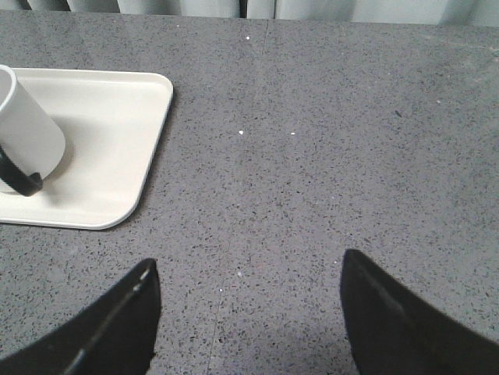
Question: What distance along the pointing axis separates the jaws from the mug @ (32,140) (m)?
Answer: 0.248

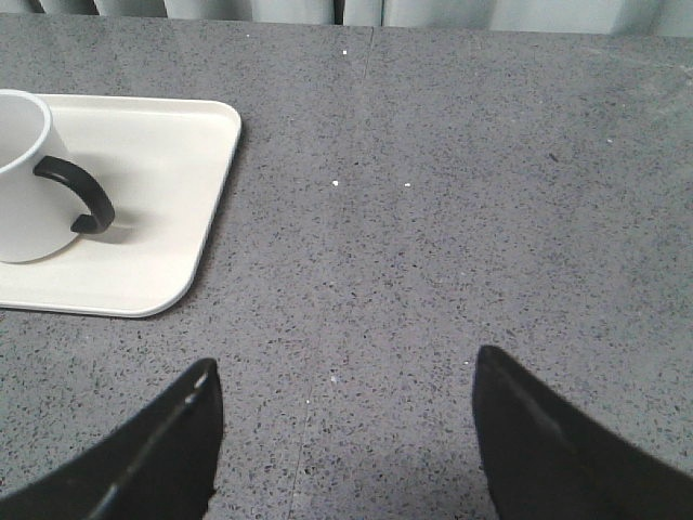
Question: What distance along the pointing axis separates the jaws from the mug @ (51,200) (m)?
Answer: 0.251

